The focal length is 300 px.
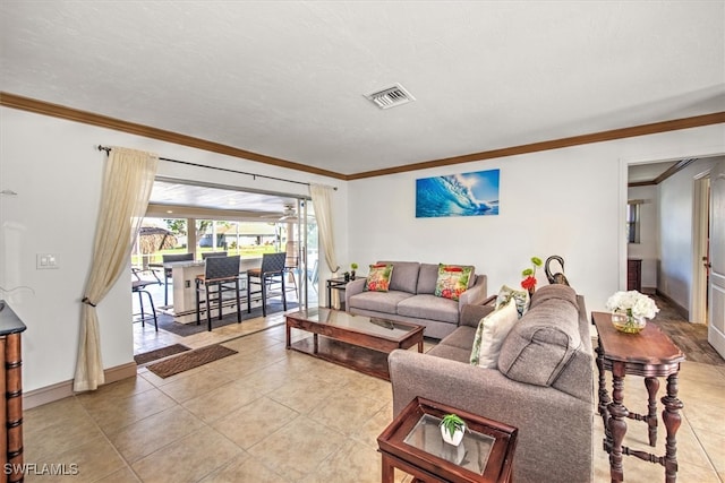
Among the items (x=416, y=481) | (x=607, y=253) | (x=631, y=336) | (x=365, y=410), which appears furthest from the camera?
(x=607, y=253)

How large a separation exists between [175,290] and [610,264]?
6162mm

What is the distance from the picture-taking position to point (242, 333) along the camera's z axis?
4.26 meters

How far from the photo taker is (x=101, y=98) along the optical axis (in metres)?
2.54

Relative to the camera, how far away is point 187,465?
182cm

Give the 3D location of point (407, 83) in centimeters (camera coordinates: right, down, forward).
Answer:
(35, -123, 235)

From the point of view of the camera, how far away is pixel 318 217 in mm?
5227

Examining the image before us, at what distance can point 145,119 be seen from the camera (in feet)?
9.75

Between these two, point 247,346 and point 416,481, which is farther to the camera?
point 247,346

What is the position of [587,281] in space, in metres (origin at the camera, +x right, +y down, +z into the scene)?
(2.74, 0.48, 3.70)

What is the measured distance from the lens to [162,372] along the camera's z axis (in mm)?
3072

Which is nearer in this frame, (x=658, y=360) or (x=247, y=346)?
(x=658, y=360)

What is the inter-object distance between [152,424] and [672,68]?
4.57m

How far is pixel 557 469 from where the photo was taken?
1.40 metres

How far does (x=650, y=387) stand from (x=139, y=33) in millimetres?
3628

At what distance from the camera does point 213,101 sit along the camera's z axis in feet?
8.58

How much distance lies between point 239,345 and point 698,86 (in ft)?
16.8

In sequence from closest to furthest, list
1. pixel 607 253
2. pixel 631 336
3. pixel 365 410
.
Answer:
pixel 631 336
pixel 365 410
pixel 607 253

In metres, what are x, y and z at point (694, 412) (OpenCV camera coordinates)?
(2.50, 1.29, 2.28)

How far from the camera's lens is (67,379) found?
106 inches

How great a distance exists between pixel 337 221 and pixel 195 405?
380 cm

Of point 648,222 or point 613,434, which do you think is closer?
point 613,434

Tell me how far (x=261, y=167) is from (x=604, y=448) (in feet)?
15.0
